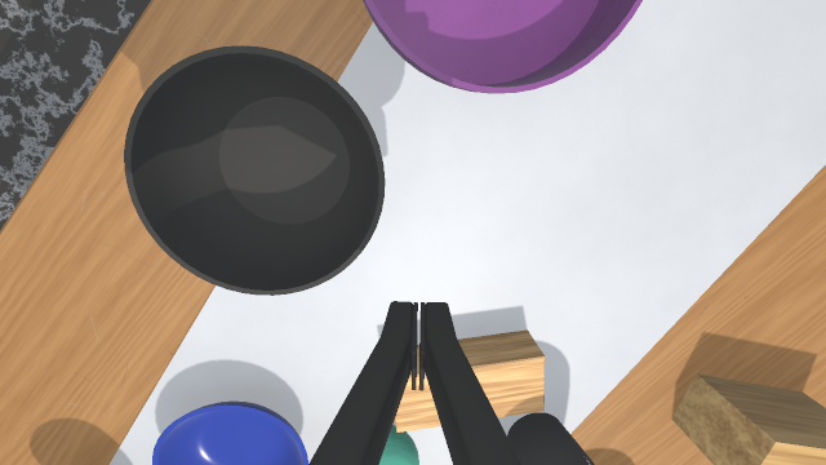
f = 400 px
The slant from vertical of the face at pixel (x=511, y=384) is 90 deg.
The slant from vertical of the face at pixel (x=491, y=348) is 0 deg.
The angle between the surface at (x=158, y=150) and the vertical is 8 deg.
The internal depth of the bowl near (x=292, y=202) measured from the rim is 2 inches.
